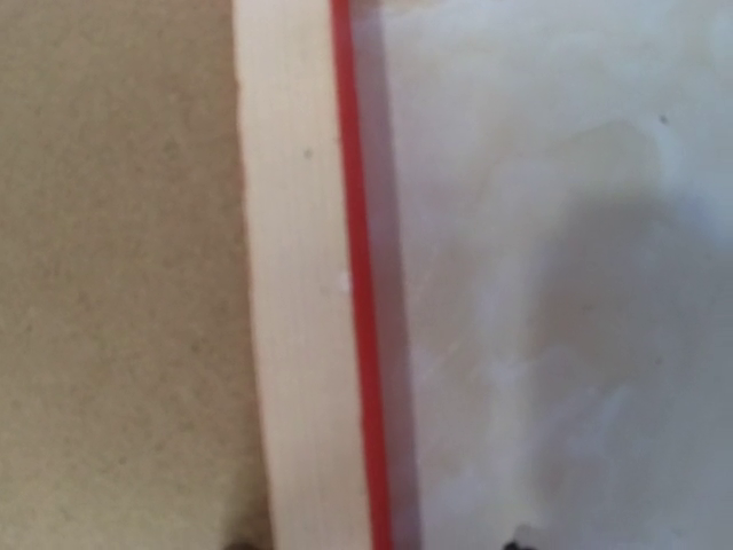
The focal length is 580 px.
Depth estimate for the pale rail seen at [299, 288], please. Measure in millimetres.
92
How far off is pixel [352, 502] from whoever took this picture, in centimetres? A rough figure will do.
9
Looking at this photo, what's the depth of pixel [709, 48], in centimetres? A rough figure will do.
9
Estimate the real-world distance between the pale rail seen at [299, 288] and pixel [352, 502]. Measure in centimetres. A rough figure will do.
4
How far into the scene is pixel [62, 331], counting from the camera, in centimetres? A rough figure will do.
10
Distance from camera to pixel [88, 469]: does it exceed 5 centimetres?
Yes
